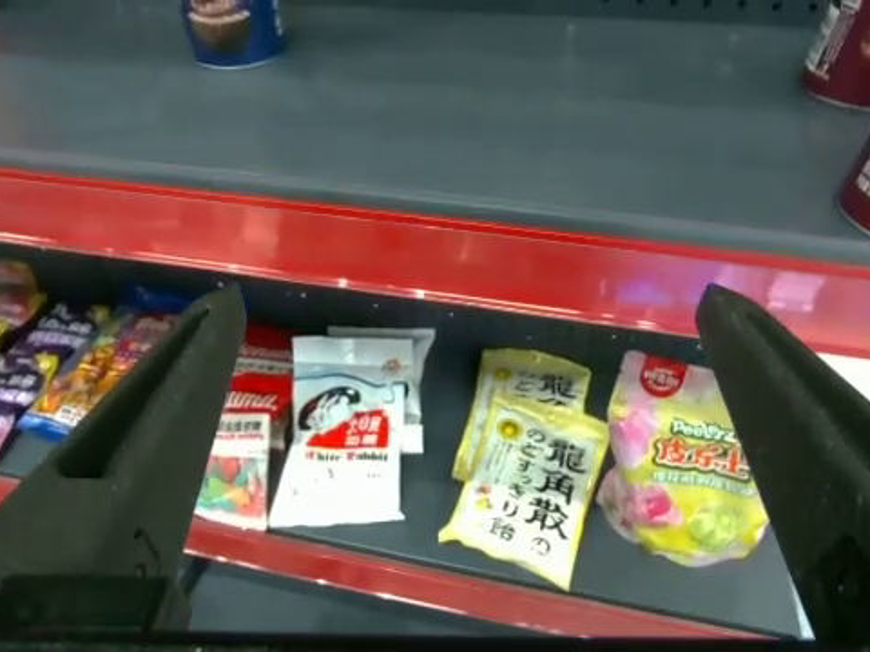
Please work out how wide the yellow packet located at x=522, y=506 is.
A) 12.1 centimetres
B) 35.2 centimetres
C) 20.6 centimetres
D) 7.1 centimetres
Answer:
A
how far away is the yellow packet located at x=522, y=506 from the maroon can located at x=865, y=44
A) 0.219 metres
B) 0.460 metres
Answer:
B
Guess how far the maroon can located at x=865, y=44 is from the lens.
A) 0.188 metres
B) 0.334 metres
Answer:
B
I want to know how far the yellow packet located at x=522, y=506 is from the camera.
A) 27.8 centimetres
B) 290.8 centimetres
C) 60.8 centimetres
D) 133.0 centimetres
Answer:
C
